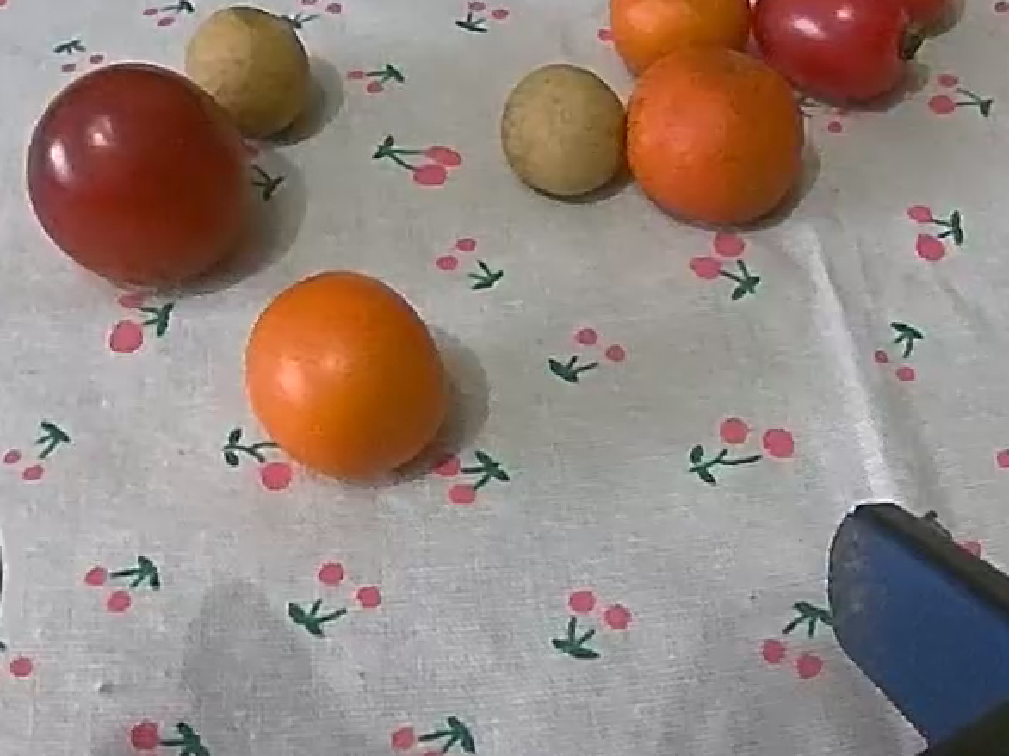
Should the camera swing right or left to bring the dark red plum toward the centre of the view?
Left.
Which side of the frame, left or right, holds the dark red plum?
Left.
